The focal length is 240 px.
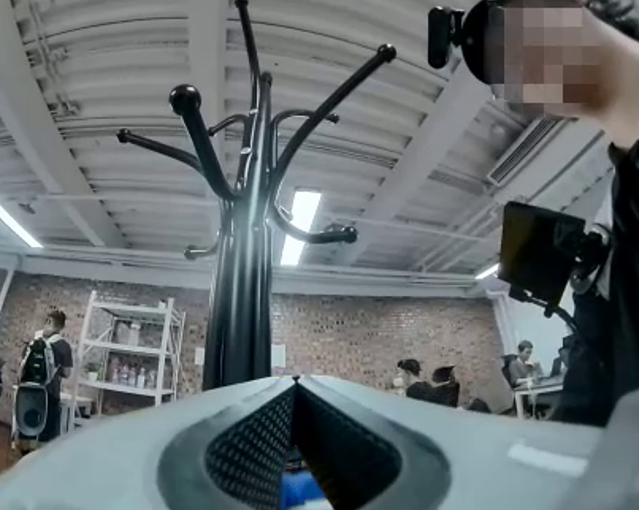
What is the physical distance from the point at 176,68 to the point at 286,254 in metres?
1.906

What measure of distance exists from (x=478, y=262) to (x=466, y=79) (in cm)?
366.9

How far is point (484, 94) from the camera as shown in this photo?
128.3cm

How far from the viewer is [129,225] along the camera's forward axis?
2699 mm

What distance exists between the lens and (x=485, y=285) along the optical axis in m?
4.061

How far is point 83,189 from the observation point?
1886mm

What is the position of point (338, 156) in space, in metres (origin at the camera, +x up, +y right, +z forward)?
(0.922, 0.184, 2.139)

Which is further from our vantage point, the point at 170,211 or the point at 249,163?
the point at 170,211

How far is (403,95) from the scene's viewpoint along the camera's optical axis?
1634 millimetres

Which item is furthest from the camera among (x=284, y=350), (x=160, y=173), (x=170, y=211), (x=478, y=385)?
(x=478, y=385)

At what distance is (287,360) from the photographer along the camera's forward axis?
9.861 feet

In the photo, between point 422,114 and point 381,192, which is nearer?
point 422,114

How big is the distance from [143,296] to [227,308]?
3596 millimetres

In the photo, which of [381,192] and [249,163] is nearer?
[249,163]

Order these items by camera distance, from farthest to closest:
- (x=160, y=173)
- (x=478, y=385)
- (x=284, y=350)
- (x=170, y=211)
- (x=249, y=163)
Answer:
(x=478, y=385)
(x=284, y=350)
(x=170, y=211)
(x=160, y=173)
(x=249, y=163)

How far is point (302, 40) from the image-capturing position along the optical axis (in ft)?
4.151

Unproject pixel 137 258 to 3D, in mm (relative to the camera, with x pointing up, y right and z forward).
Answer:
(-41, -2476, 2738)

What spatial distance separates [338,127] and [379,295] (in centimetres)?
275.9

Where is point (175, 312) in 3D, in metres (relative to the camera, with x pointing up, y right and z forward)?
(-0.721, -1.791, 2.623)

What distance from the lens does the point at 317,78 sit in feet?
4.927

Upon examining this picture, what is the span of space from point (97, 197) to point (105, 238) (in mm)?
1024

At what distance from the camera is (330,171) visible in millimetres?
2329

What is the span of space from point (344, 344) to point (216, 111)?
3173 millimetres
